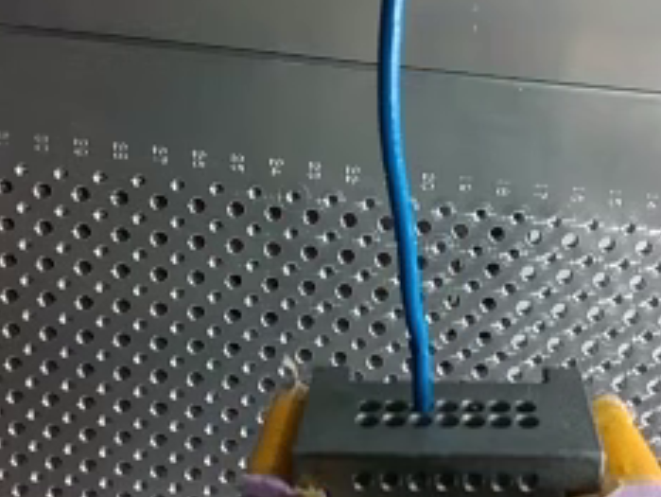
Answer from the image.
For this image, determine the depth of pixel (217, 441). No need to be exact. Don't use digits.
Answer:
five hundred five millimetres
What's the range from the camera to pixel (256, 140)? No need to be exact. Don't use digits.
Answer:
four hundred fifty-six millimetres
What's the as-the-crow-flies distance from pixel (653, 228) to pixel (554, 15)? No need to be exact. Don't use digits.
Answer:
one hundred twenty-four millimetres
